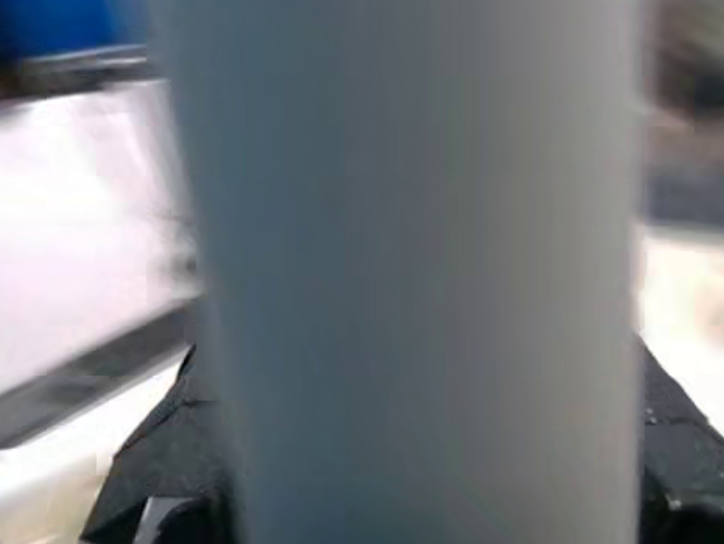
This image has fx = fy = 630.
- Camera-to-spot at (165, 516) range? Answer in millimeters. Tell me briefly.
- Approximately 61 millimeters.
- What depth does the camera see the spot at (508, 225) at? Answer in millimeters. Answer in a sentence.
- It's 51 millimeters away.
- what is distance of the leg at (408, 237) to the camera
Answer in millimeters. Tell me briefly.
- Around 51 millimeters.
- How far is the spot at (165, 516) away from the leg at (408, 237)? Answer in millimeters. Tell me briefly.
- About 36 millimeters, straight-line.
- In this picture, how far from the camera is the spot at (679, 479)? Answer in millimeters. Tell me briefly.
- 64 millimeters.
- Figure out whether the spot at (377, 95) or the spot at (148, 452) is nearer the camera. Answer in a sentence.
- I'd say the spot at (377, 95).
- Which one's further back, the spot at (63, 527) or the spot at (530, 209)? Answer in a sentence.
- The spot at (63, 527) is deeper.
- Give the 3D distance separating the spot at (377, 95) and the spot at (530, 209). Answer in millimeters. Answer in a sentence.
- I get 15 millimeters.
